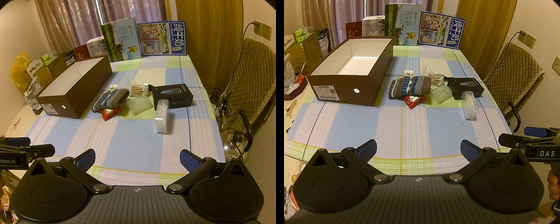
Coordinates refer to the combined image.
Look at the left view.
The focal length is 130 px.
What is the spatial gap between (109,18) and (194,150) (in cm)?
169.4

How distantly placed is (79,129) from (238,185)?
1.505 feet

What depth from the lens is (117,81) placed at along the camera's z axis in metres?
0.599

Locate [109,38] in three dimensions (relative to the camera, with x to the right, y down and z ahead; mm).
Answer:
(-166, -486, 651)

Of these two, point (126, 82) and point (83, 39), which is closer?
point (126, 82)

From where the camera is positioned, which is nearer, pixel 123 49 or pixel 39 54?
pixel 123 49

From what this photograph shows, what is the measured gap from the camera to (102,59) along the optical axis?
1.818 ft

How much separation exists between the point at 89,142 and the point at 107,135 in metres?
0.061

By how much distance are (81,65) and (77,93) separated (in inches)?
13.32

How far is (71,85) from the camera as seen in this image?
2.216 feet

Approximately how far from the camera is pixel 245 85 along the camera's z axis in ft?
1.949

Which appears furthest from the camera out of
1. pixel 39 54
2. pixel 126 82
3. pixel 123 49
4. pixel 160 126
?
pixel 39 54

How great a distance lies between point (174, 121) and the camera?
1.241 feet

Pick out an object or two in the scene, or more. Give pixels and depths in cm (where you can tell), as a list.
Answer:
- padded chair (250, 83)
- checked tablecloth (131, 138): 36.3 cm
- frosted plastic case (140, 105): 42.8 cm
- glass pot lid (232, 141)
- clear plastic box (162, 117)
- red snack packet (109, 113): 42.3 cm

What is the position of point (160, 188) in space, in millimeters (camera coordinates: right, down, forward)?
(11, 34, 57)

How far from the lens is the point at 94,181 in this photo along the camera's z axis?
0.202ft

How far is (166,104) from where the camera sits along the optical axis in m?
0.350

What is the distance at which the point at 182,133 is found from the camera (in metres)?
0.340
